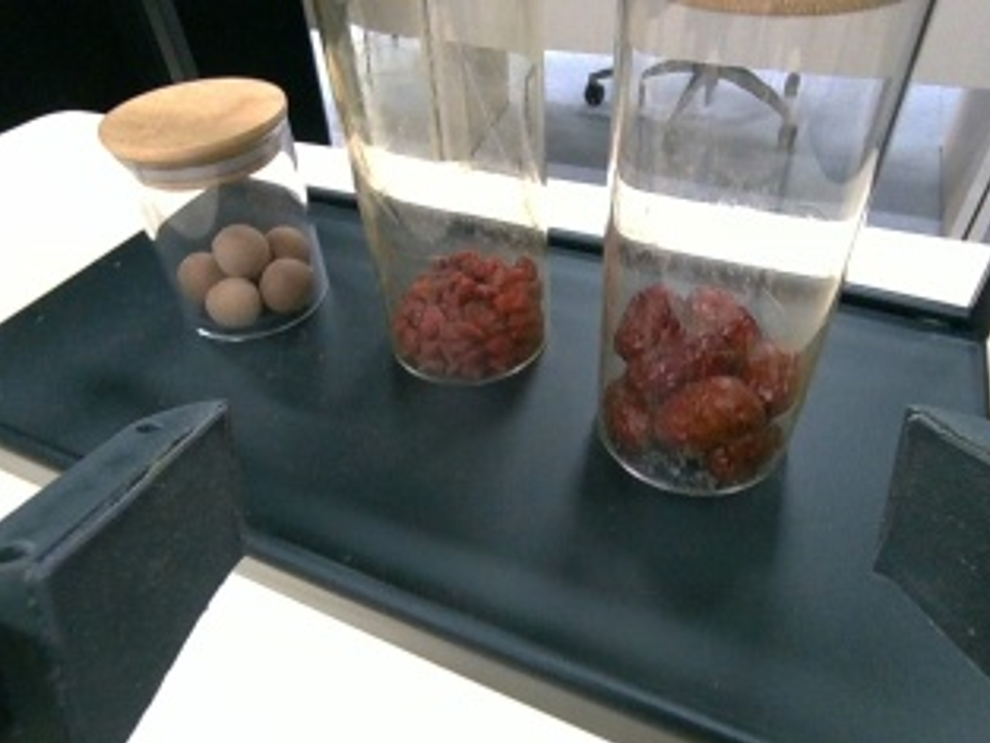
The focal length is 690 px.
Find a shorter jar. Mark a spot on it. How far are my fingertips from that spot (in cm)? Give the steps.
Where the fingertips would meet: pixel (546, 419), depth ≈ 11.2 cm
Shorter jar: pixel (197, 134), depth ≈ 23.8 cm
Forward = object depth − fingertip depth = 23.8 − 11.2 = 12.6 cm
Right of the fingertips ≈ -11.1 cm
Down from the fingertips ≈ -9.2 cm
Straight-line distance = √(forward² + right² + down²) = √(12.6² + (-11.1)² + (-9.2)²) = 19.1 cm
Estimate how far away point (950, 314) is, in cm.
26.6
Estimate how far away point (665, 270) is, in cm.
17.3
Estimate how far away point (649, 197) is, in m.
0.165
